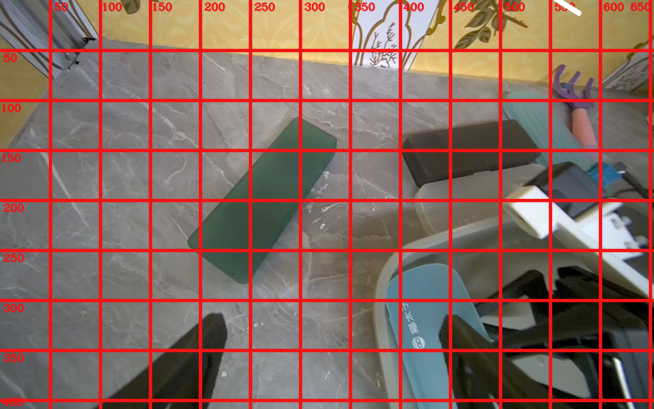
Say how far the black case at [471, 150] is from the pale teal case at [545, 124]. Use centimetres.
18.1 centimeters
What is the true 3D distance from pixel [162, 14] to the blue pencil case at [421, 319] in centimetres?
53.3 centimeters
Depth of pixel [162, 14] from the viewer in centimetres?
35.8 centimeters
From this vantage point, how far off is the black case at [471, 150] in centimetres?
31.5 centimeters
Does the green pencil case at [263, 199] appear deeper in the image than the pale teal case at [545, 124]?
nope
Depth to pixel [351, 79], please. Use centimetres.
39.6 centimeters
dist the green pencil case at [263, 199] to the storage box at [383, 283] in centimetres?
14.8 centimeters
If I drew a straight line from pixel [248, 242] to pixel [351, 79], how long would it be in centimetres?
31.3 centimeters
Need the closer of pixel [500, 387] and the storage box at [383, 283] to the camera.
pixel [500, 387]
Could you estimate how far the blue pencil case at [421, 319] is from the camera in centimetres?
21.3 centimeters
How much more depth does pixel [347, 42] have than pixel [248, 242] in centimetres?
17.9 centimeters
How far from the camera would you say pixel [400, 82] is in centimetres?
40.6 centimeters
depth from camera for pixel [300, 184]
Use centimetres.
26.5 centimeters
